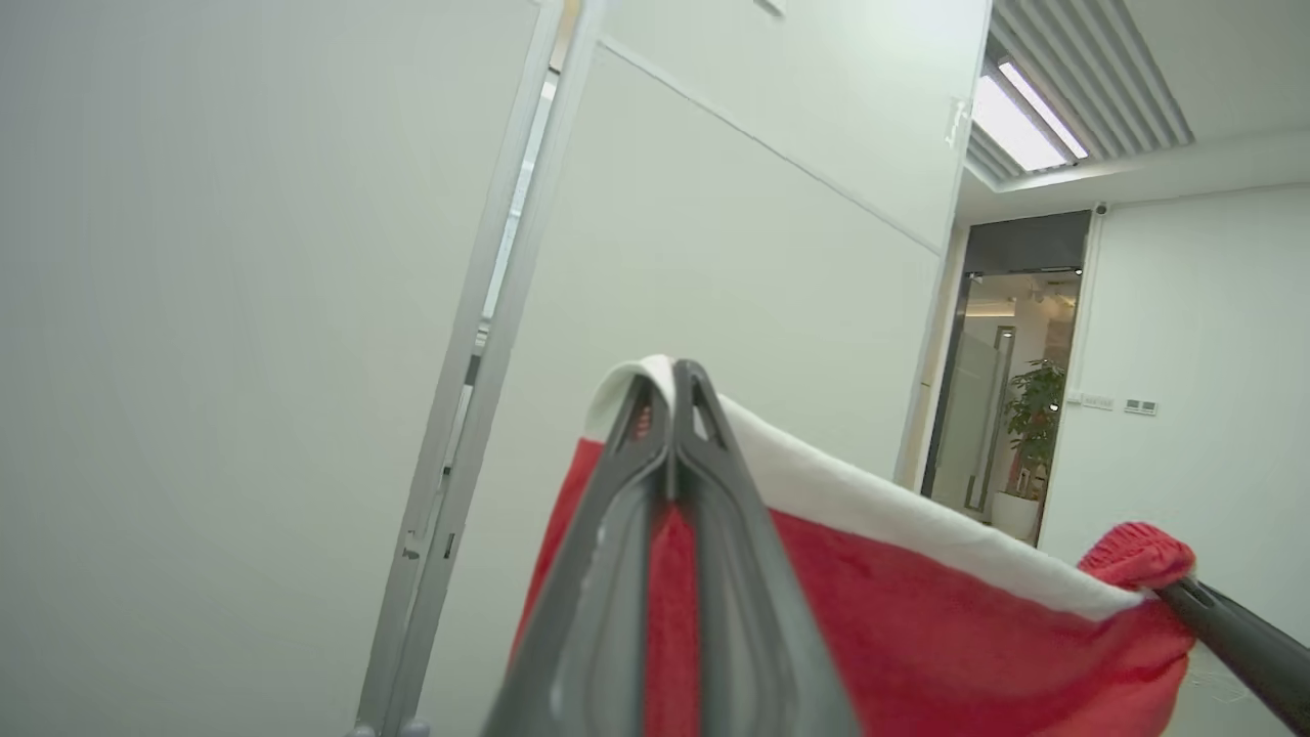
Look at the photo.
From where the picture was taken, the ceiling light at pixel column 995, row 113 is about 2.408 meters away.
